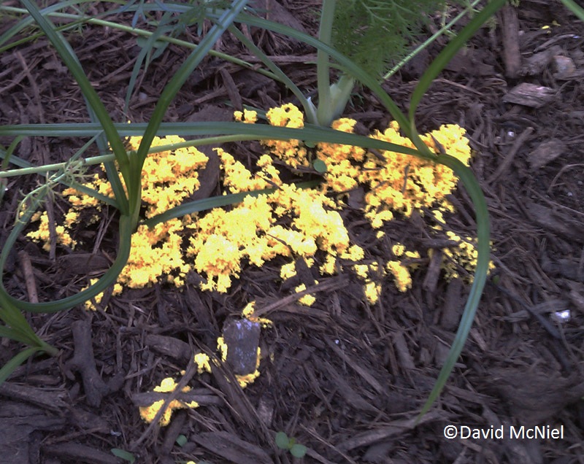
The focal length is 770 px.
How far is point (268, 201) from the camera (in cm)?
56.1
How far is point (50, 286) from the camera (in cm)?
53.6
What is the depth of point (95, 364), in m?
0.509
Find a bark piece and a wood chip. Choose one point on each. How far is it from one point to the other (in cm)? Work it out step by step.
Bark piece: at (86, 363), depth ≈ 50.6 cm
Wood chip: at (530, 95), depth ≈ 62.2 cm
Offset across the image ≈ 38.4 cm
Depth offset = 62.2 − 50.6 = 11.6 cm
Total distance = √(offset across the image² + depth offset²) = √(38.4² + 11.6²) = 40.1 cm
